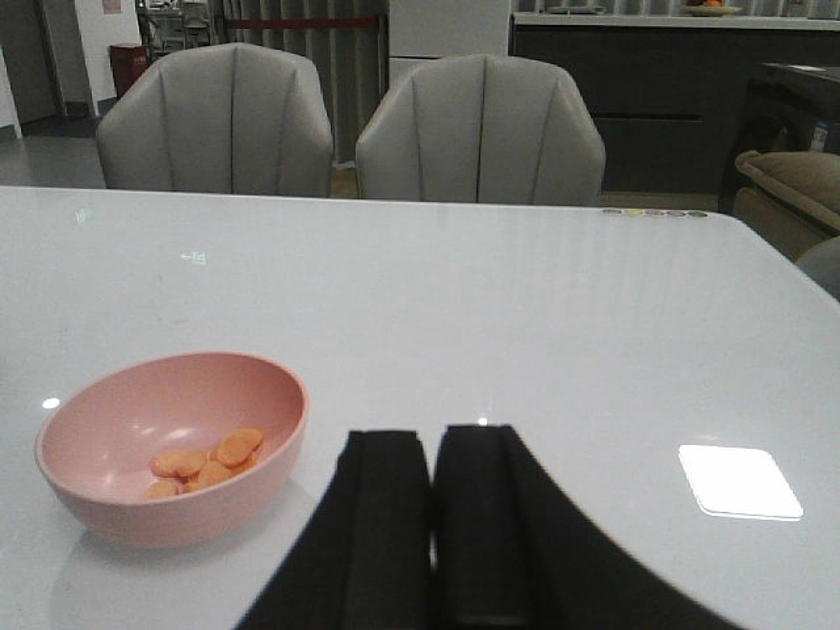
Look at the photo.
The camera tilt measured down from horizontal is 27°.
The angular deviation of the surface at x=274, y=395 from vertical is 17°.
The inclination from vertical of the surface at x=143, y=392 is 24°.
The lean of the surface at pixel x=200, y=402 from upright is 33°.
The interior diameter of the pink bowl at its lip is 13 cm.
